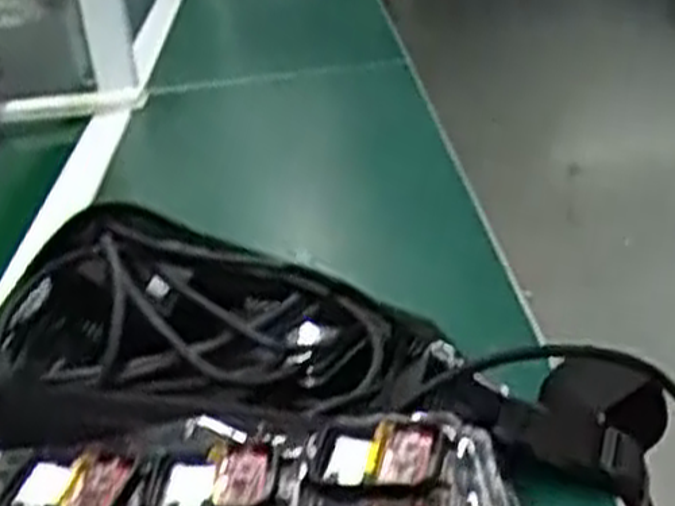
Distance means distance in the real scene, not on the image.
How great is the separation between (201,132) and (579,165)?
1296 millimetres

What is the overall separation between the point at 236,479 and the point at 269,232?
120.0 cm

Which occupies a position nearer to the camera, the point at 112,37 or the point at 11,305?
the point at 11,305

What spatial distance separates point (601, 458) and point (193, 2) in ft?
7.71

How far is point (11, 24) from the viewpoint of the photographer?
2.62 metres

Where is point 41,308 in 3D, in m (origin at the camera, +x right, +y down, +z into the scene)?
(-0.143, 0.027, 0.521)

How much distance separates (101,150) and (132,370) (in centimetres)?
81.9

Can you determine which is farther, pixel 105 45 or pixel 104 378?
pixel 105 45

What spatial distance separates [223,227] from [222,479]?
4.021 ft

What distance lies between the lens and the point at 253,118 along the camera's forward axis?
1.35 metres

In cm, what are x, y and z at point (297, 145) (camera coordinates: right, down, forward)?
(-5.0, -13.6, 136.4)

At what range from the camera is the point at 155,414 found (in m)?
0.41

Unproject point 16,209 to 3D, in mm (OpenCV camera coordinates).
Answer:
(-367, -49, 1235)

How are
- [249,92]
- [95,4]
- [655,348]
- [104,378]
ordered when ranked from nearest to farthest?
[104,378] < [95,4] < [249,92] < [655,348]

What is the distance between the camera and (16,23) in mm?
2610

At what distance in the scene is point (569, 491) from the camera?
465 mm

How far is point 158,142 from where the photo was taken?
1382 millimetres

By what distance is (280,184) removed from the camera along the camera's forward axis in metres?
1.46

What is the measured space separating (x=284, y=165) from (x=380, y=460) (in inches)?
42.29

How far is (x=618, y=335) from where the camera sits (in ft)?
8.58

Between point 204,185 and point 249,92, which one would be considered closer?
point 249,92

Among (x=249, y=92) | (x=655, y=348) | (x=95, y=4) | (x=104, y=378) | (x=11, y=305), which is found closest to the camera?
(x=104, y=378)

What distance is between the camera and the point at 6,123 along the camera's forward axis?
1.17 metres
